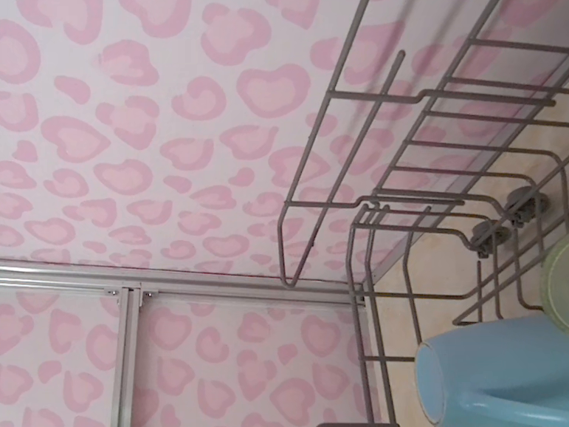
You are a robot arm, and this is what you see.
<question>Give the depth of the light-blue mug at pixel [508, 376] relative to the camera.</question>
<answer>~34.0 cm.</answer>
<question>Which is at a greater distance from the camera, the spot at [396, 385] or the spot at [453, 263]?</question>
<answer>The spot at [396, 385].</answer>
<question>depth from camera for the spot at [443, 182]</question>
<answer>~66.2 cm.</answer>
<question>Depth to the spot at [290, 168], please.</question>
<answer>~62.1 cm.</answer>
<question>Along the viewing direction, how far away is the spot at [225, 164]?</question>
<answer>~60.7 cm.</answer>
<question>Work out how far the spot at [232, 202] is from the camera's viewpoint.</question>
<answer>~67.1 cm.</answer>
